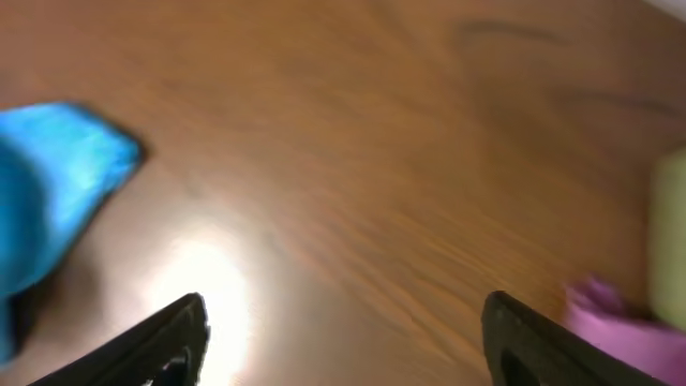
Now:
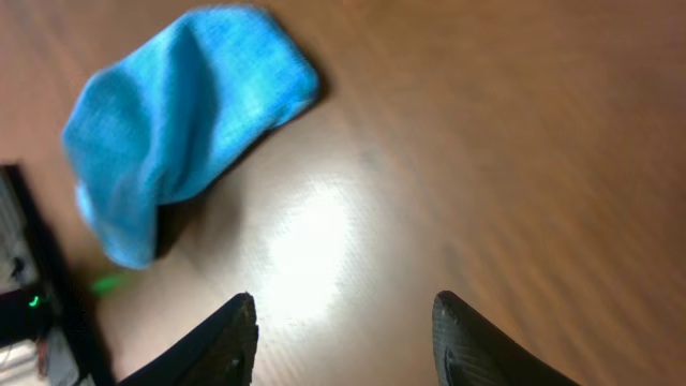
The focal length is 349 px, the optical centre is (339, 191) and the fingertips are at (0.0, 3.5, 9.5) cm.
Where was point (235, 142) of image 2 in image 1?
[75, 214]
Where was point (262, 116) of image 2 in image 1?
[96, 186]
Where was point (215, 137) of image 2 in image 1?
[54, 216]
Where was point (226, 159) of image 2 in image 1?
[71, 231]
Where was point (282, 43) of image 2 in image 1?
[96, 125]
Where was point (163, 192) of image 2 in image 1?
[10, 284]
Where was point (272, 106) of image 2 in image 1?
[102, 176]
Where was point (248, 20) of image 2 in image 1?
[59, 113]
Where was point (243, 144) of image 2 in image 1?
[84, 213]
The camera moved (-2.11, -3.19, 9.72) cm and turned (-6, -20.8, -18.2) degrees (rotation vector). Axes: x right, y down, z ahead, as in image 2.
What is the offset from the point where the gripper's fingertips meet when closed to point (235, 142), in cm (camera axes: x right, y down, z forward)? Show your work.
Same point in image 1: (75, 214)
Lens distortion: small
Corrected for the turn = (75, 214) rotated by (6, 20.8, 18.2) degrees = (244, 125)
Parallax in y = 125 - 142 = -17 px
Pixels from centre = 125 - 191 = -66 px
Depth = (focal length * move down - pixels from centre * move ahead) / parallax = (349 * (-3.19) - (-66) * 9.72) / (-17) = (-1113.31 - (-641.52)) / (-17) = -471.79 / (-17) = 27.8 cm
Right of the camera = (x - centre x) * depth / focal length = (235 - 339) * 27.8 / 349 = -8.3 cm
Down from the camera = (y - centre y) * depth / focal length = (142 - 191) * 27.8 / 349 = -3.9 cm
From the fingertips = (right, down, depth) - fingertips = (-8.3, -3.9, 27.8) - (0.0, 3.5, 9.5) = (-8.3, -7.4, 18.3) cm
Between the fingers? no
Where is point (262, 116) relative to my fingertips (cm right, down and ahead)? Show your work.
Same point in image 1: (96, 186)
Lens distortion: small, but the point shifts too little to triangulate reliably
Depth by eye: about 26.0 cm
Right of the camera = (x - centre x) * depth / focal length = (262 - 339) * 26.0 / 349 = -5.7 cm
Down from the camera = (y - centre y) * depth / focal length = (116 - 191) * 26.0 / 349 = -5.6 cm
From the fingertips = (right, down, depth) - fingertips = (-5.7, -5.6, 26.0) - (0.0, 3.5, 9.5) = (-5.7, -9.1, 16.5) cm
Between the fingers? no
